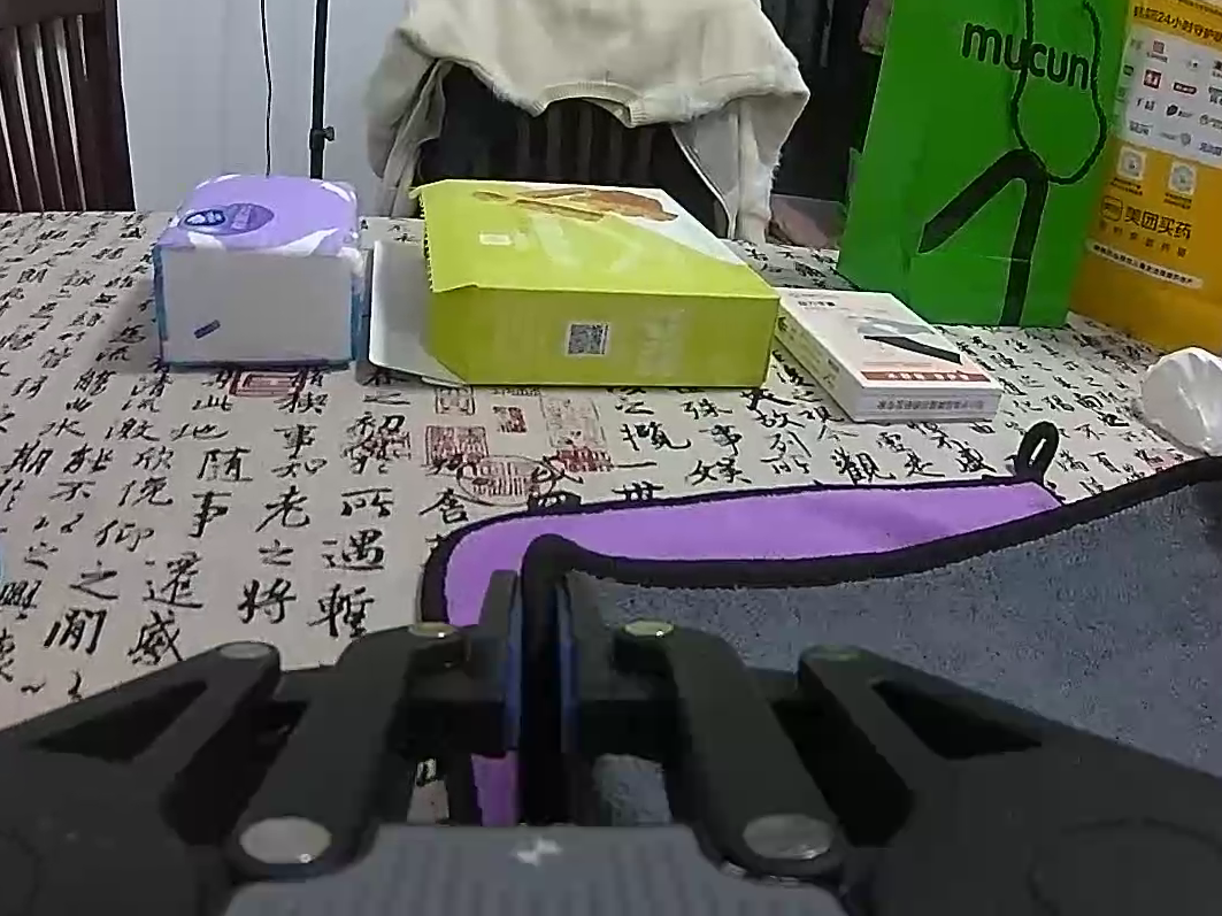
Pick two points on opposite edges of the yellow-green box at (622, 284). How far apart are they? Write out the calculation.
Actual span ~ 17.0 cm
Edges: (430, 282), (769, 286)
Span in the image = sqrt((769 - 430)**2 + (286 - 282)**2) = 339 px
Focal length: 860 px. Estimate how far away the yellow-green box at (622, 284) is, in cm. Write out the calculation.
Depth = focal length * actual span / span in the image = 860 * 17.0 / 339 = 43.1 cm
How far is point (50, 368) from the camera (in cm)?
38.4
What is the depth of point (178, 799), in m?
0.063
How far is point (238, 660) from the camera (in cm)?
8.7
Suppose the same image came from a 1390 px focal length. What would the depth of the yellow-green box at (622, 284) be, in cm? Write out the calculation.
Depth = focal length * actual span / span in the image = 1390 * 17.0 / 339 = 69.7 cm
